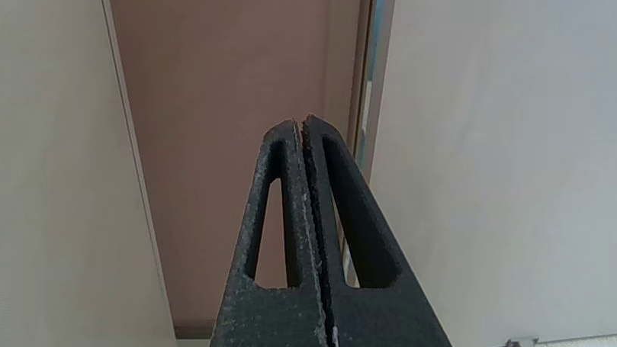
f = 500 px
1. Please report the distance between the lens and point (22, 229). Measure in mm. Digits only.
289
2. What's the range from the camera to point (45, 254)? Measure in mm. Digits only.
322
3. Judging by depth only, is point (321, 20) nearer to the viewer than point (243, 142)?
yes
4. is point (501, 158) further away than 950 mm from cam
no
